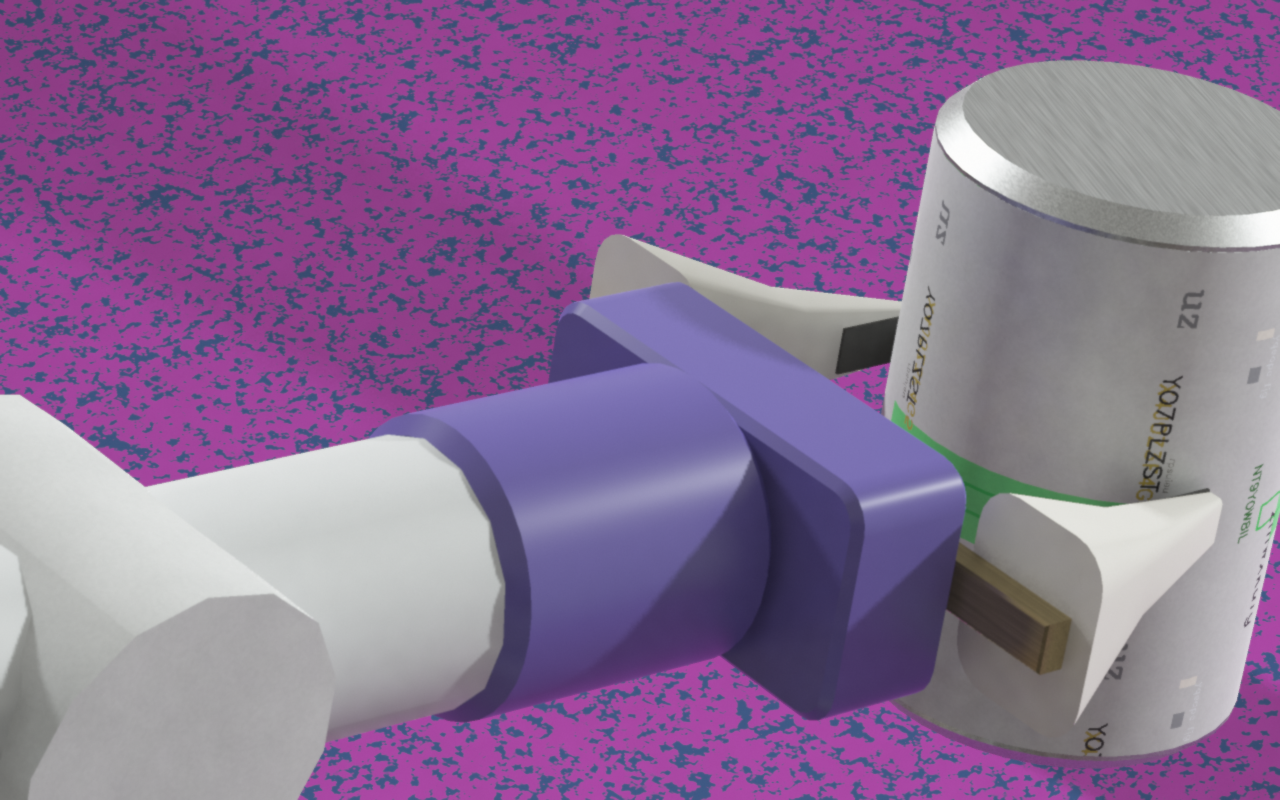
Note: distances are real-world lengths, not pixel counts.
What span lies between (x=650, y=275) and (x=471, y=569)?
11.7cm

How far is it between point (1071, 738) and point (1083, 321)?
0.267ft

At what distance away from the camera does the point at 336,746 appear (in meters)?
2.477

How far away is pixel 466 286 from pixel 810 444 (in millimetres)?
1981

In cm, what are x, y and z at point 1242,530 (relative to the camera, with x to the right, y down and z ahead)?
(10.7, 2.3, 87.5)

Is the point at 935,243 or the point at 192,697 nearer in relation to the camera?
the point at 192,697

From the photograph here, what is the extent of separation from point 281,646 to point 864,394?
1980 mm

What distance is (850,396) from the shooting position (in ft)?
2.734

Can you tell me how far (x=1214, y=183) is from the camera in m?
0.854

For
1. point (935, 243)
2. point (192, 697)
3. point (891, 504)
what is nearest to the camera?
point (192, 697)

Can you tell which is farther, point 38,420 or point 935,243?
point 935,243

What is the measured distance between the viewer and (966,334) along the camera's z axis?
860mm

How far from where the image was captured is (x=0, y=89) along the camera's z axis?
2.940 metres

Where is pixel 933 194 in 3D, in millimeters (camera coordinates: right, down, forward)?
(51, -36, 866)

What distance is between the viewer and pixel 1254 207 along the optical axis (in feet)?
2.780

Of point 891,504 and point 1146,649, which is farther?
point 1146,649

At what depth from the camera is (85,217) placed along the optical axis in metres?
2.837

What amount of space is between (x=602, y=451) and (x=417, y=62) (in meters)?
2.185

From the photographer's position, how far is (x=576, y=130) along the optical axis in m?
2.916

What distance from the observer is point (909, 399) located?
0.877 metres

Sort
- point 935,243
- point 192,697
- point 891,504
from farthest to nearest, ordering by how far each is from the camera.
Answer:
point 935,243 > point 891,504 > point 192,697

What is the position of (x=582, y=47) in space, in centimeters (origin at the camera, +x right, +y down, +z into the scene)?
(-3.5, -21.3, 298.7)

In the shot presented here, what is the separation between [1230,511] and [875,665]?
0.086 m
